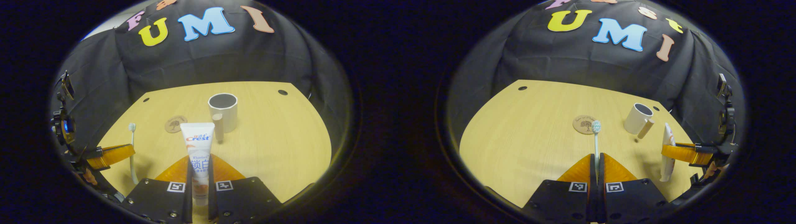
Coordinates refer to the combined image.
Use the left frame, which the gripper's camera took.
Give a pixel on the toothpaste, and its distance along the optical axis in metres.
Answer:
(198, 146), 0.125 metres

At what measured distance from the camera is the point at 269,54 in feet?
1.266

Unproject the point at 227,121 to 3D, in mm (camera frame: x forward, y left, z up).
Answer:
(248, -70, -20)

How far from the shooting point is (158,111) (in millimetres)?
469

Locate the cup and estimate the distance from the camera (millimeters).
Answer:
[223, 112], 228 millimeters

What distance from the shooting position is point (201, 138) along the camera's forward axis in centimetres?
12.6

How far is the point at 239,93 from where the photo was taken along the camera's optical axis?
0.437 meters

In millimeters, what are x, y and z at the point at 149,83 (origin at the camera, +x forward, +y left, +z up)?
(798, 459, 325)

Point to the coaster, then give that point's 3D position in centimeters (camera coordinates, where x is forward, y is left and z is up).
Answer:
(175, 123), at (36.2, 8.7, -3.7)

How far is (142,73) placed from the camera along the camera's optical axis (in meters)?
0.734

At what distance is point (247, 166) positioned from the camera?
7.23 inches

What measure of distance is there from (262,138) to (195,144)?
210 mm

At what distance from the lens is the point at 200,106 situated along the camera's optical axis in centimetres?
42.0

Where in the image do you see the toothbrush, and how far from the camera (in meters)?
(132, 163), 0.165 meters

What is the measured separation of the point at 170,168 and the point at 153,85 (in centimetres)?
87.6

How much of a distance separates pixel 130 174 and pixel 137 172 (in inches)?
1.78

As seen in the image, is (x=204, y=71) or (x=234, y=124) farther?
(x=204, y=71)

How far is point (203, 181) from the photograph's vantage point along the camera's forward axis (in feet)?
0.365

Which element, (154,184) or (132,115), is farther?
(132,115)

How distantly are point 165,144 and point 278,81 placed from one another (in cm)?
74.8

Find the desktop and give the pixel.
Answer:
[280, 146]

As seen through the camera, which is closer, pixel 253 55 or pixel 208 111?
pixel 208 111
